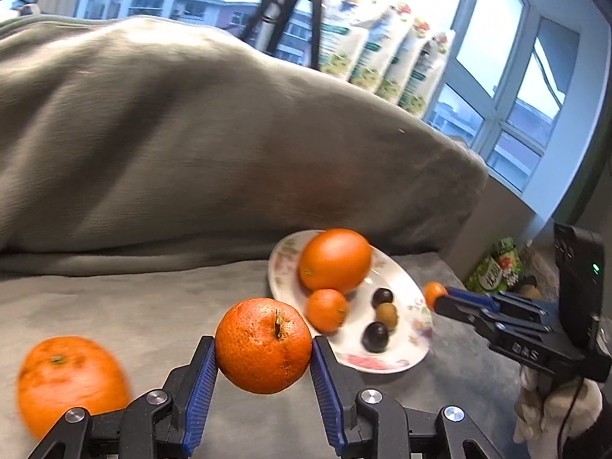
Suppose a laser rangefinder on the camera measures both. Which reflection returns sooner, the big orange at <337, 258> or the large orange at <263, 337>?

the large orange

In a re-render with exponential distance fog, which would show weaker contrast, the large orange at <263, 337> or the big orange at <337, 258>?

the big orange

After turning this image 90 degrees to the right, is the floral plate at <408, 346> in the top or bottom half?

bottom

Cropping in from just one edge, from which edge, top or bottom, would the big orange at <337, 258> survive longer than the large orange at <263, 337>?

bottom

